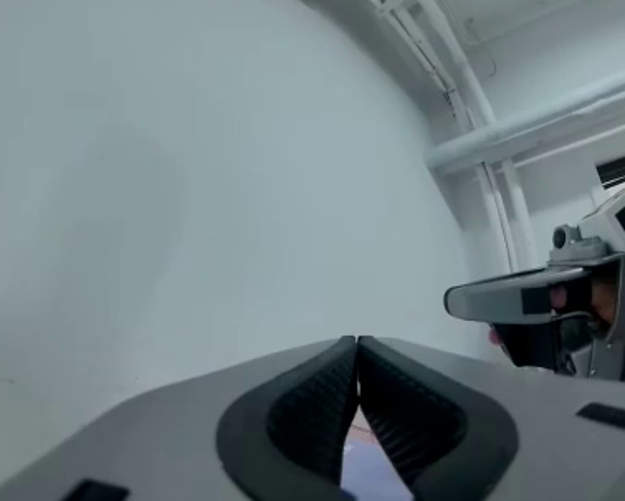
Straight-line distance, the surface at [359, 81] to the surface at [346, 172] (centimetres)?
It comes to 72.7 cm.
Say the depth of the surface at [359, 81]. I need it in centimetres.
Estimated at 123.1 cm.
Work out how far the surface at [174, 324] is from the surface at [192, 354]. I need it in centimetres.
Somewhere around 7.0 cm.
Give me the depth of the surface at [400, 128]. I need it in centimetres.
146.5 cm or so.
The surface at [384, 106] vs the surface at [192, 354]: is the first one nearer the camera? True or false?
false
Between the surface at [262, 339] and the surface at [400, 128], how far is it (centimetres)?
Straight line: 151.7 cm.
